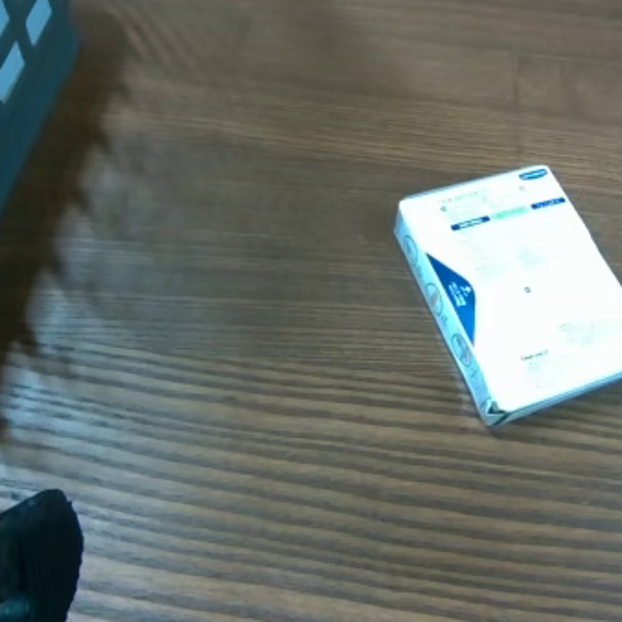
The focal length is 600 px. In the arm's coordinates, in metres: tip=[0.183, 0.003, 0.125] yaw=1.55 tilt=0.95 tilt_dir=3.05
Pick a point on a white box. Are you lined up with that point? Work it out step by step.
White box: at (545, 330)
Going straight down, the gripper lands at: (347, 583)
Error right in the picture ≈ 0.077 m
Error up in the picture ≈ 0.096 m
Picture right, in the arm's axes = (cos(yaw), sin(yaw)) = (cos(1.55), sin(1.55)) = (0.021, 1.000)
Picture up, in the arm's axes = (-sin(yaw), cos(yaw)) = (-1.000, 0.021)
Move = error right * picture right + error up * picture up = 0.077 * (0.021, 1.000) + 0.096 * (-1.000, 0.021) = (-0.094, 0.079) m
Goal = tip + move = (0.183, 0.003) + (-0.094, 0.079) = (0.089, 0.082) m
Length of the move = sqrt((-0.094)^2 + 0.079^2) = 0.123 m
Lined up (within 0.02 m)? 0.123 >= 0.02, so no
